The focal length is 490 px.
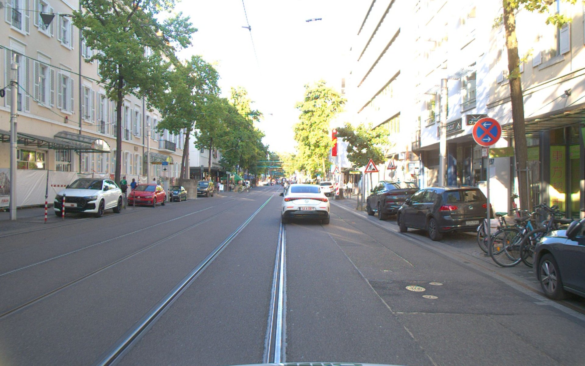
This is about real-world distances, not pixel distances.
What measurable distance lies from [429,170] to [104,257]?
29455 millimetres

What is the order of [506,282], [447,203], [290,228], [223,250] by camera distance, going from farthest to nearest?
[290,228] → [447,203] → [223,250] → [506,282]

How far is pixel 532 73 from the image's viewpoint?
17.7 m

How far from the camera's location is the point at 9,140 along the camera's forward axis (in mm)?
23637

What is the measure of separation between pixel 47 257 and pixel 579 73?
15.0 meters

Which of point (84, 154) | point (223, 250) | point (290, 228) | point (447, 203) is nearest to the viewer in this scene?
point (223, 250)

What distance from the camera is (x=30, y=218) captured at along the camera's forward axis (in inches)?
817

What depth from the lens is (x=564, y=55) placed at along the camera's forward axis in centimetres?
1580

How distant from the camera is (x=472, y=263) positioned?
9.68 meters

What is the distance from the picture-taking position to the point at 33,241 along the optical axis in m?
13.1

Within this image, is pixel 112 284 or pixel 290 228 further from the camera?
pixel 290 228

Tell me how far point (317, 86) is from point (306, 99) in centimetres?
250

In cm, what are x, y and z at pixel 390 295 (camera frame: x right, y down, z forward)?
(129, 152, 680)

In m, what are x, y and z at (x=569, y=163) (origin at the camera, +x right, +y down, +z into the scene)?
(9.40, -0.55, 17.02)

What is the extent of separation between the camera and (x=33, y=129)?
1078 inches

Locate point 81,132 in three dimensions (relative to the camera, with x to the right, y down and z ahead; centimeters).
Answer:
(-1478, -307, 3366)

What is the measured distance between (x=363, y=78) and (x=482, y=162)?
32985mm

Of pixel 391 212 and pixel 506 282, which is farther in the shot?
pixel 391 212

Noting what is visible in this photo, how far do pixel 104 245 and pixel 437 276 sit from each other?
25.8 ft

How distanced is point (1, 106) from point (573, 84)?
81.8 ft

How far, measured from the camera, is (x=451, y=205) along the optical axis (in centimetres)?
1354

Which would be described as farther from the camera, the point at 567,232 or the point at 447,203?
the point at 447,203

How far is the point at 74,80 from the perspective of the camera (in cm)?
3280
